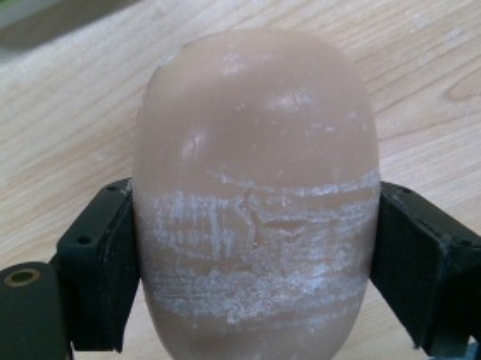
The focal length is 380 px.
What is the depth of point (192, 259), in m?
0.070
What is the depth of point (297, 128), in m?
0.064
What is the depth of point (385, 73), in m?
0.138
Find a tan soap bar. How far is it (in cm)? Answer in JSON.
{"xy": [257, 180], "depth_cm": 6.4}
